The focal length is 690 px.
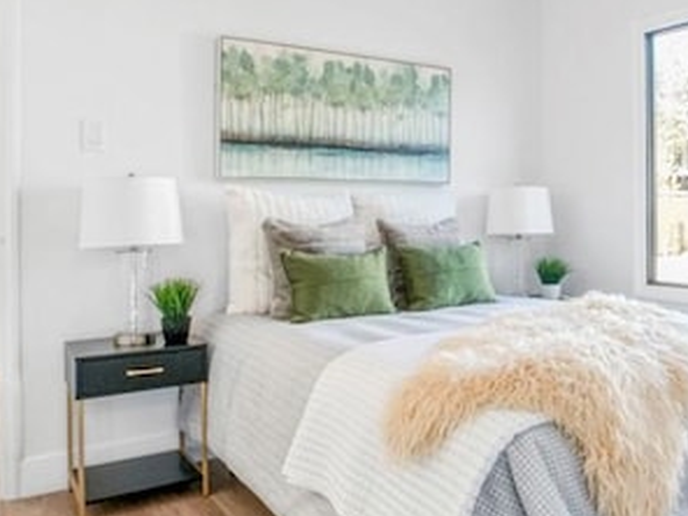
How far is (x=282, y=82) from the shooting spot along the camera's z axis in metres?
3.41

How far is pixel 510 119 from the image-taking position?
4.12 m

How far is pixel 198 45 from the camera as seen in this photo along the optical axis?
129 inches

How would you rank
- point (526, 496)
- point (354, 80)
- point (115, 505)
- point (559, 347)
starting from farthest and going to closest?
point (354, 80), point (115, 505), point (559, 347), point (526, 496)

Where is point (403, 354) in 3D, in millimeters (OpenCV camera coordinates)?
(183, 277, 2040)

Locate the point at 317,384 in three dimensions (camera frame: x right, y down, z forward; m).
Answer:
(-0.06, 0.37, 2.13)

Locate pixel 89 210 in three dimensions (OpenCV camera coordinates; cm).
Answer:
(-91, -19, 280)

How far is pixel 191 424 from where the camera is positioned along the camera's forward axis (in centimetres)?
319

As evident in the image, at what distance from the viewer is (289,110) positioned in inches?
135

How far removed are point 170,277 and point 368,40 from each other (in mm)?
1550

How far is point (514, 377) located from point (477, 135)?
2.66m

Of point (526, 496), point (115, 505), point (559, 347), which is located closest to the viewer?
point (526, 496)

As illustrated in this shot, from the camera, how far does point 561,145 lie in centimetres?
411

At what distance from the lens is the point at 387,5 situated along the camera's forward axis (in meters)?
3.68

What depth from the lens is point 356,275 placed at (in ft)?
9.53

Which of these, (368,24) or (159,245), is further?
(368,24)

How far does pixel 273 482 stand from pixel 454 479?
3.31 feet

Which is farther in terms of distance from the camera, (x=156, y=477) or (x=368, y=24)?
(x=368, y=24)

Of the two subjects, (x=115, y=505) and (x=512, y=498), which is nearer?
(x=512, y=498)

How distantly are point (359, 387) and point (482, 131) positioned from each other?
2487 millimetres

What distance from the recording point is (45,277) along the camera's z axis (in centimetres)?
308

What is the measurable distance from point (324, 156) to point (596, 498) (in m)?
2.38

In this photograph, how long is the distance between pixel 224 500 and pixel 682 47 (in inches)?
122
